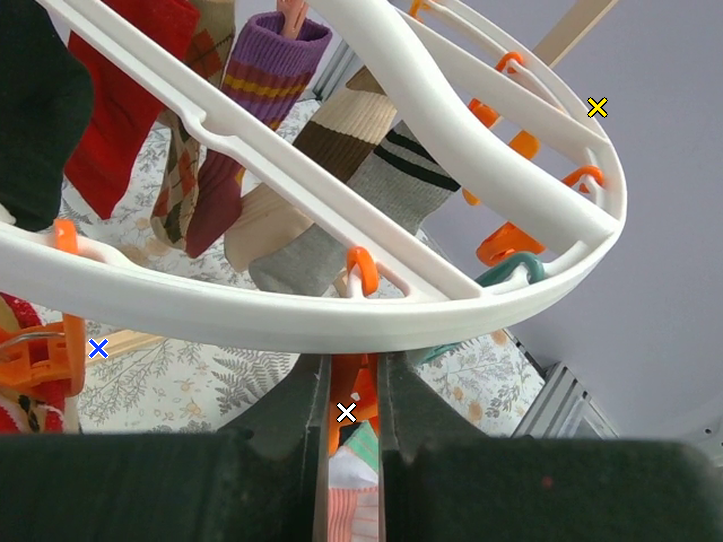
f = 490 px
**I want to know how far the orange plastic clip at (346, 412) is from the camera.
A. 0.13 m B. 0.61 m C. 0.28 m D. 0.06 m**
A

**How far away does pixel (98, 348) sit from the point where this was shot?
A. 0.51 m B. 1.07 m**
A

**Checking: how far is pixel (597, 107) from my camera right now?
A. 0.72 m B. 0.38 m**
A

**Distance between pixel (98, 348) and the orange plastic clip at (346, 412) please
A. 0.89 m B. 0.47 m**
B

